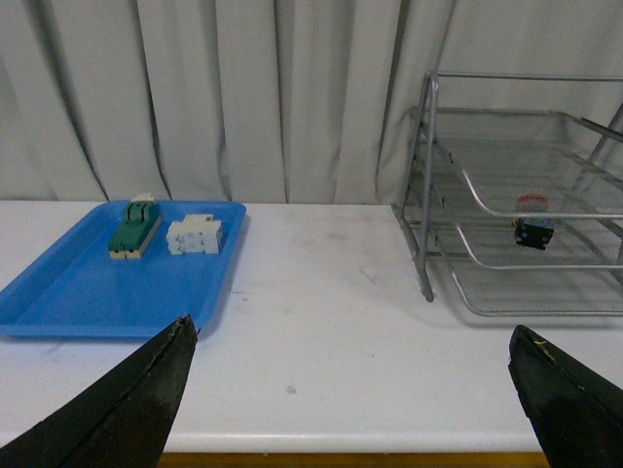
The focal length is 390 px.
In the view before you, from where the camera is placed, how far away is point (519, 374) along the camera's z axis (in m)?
0.094

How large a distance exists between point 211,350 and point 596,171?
562 mm

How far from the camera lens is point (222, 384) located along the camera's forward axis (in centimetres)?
39.4

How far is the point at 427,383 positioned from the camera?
39.9 centimetres

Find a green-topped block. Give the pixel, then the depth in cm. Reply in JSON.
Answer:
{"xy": [135, 229], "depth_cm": 58.9}

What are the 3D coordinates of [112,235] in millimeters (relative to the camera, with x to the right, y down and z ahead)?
(-296, -6, 576)

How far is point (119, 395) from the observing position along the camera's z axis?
0.070 metres

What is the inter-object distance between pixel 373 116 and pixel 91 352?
511 mm

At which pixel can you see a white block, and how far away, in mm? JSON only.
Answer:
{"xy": [194, 236], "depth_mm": 569}

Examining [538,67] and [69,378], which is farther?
[538,67]

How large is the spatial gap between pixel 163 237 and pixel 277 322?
0.274 metres

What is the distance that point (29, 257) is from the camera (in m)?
0.589

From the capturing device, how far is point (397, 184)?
0.707 metres

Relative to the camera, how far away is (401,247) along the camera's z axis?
24.72 inches

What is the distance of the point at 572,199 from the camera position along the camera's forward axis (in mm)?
552

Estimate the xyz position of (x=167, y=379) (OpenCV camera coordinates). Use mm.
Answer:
(-31, 30, 84)

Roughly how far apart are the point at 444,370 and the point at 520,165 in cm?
44.0

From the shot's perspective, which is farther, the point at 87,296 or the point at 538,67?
the point at 538,67

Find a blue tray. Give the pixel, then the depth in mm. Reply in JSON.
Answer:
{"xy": [89, 292], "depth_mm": 516}
